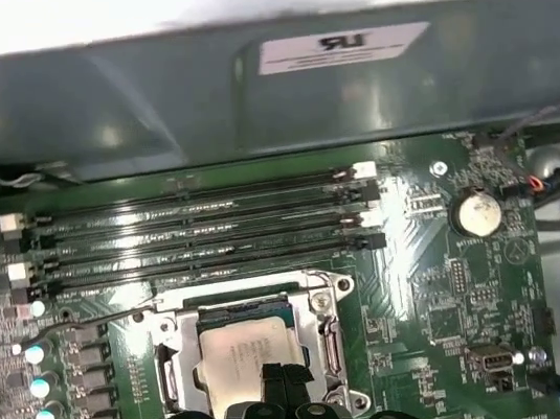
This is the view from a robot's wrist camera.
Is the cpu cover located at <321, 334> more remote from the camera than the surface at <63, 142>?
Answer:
Yes
